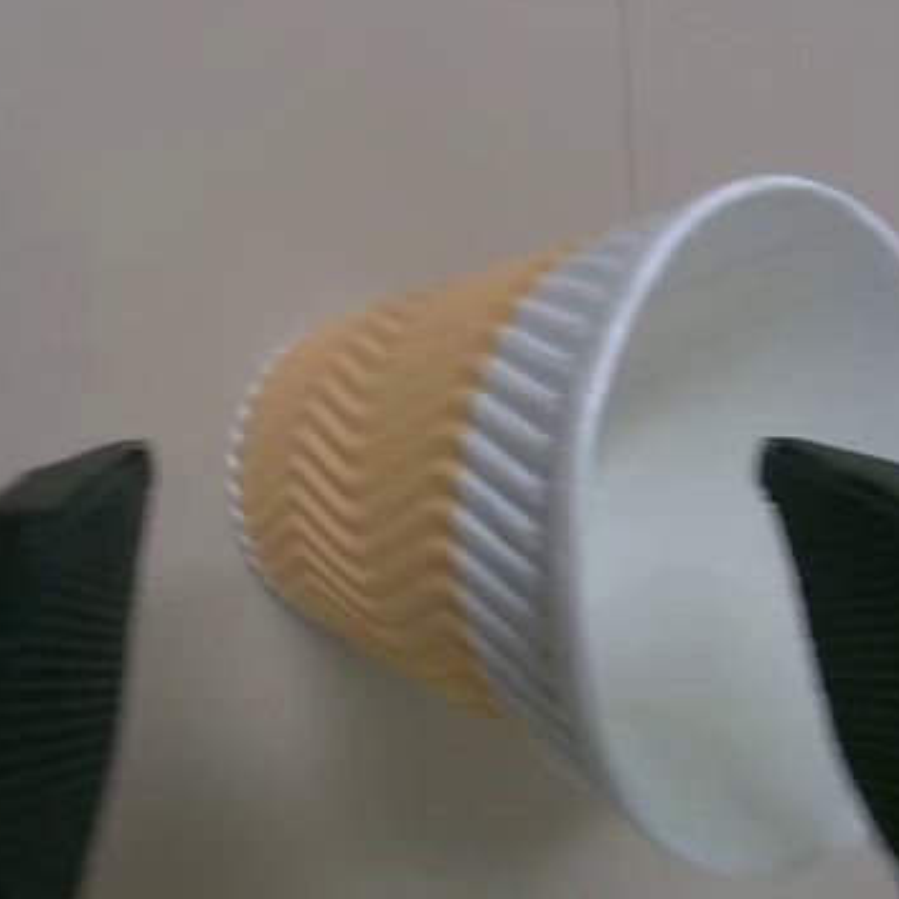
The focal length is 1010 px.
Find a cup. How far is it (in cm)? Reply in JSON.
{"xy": [493, 473], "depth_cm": 10.4}
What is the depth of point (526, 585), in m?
0.099
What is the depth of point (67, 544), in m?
0.076
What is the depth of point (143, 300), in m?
0.154
